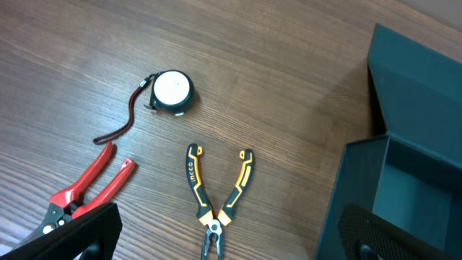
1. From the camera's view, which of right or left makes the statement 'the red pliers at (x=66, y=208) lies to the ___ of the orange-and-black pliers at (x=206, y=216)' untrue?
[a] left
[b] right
b
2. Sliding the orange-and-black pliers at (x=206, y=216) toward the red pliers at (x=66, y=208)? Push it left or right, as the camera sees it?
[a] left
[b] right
a
